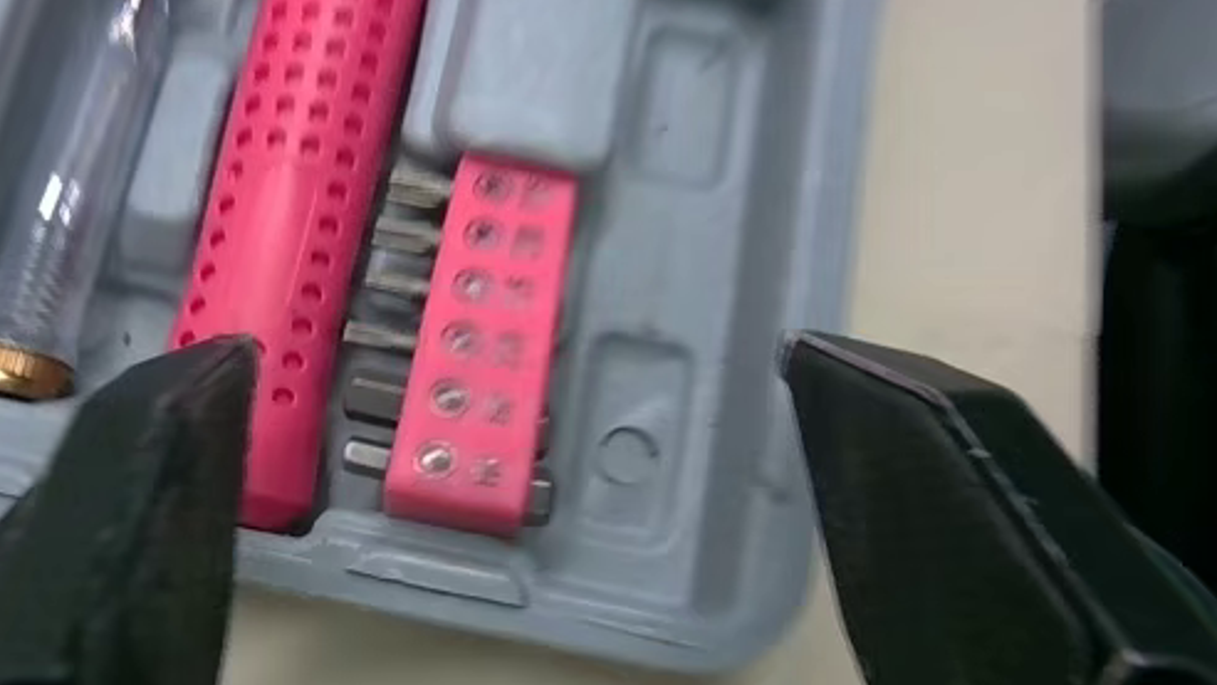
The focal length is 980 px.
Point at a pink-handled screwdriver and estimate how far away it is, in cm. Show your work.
Location: (310, 147)
Edge pixels: (226, 126), (387, 162)
Span in the image = √((387 - 226)² + (162 - 126)²) = 165 px
Real span ≈ 2.2 cm
Depth = focal length × real span / span in the image = 980 × 2.2 / 165 = 13.1 cm
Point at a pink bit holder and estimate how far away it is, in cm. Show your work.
Location: (476, 332)
Edge pixels: (451, 527), (523, 164)
Span in the image = √((523 - 451)² + (527 - 164)²) = 370 px
Real span ≈ 4.8 cm
Depth = focal length × real span / span in the image = 980 × 4.8 / 370 = 12.7 cm
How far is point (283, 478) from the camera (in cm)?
11.7
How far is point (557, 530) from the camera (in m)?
0.131
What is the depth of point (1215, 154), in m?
0.298
